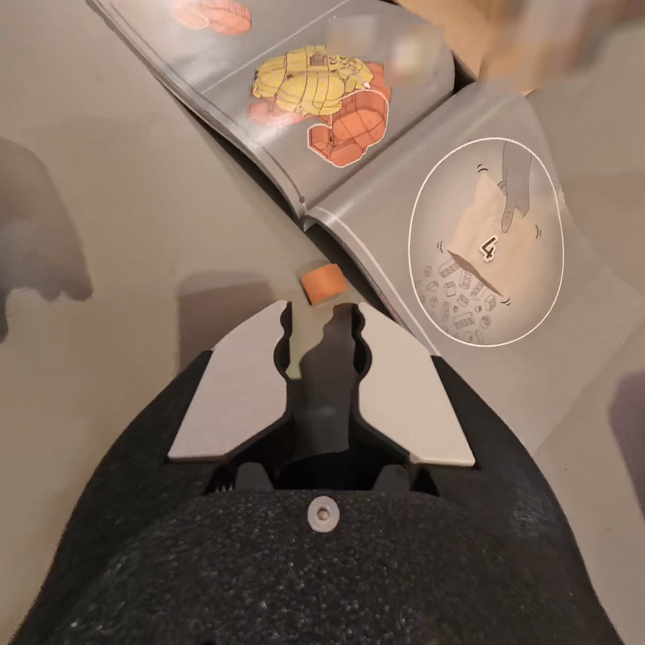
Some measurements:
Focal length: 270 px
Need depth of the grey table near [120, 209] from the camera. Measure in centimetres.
14.6 centimetres
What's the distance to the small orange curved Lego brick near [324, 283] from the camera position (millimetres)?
142 millimetres
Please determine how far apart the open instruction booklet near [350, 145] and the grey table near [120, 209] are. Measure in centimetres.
12.6 centimetres
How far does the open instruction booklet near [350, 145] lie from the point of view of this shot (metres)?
0.144 metres
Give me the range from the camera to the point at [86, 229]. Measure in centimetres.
14.2 centimetres
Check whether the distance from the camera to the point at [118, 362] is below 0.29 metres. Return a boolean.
true
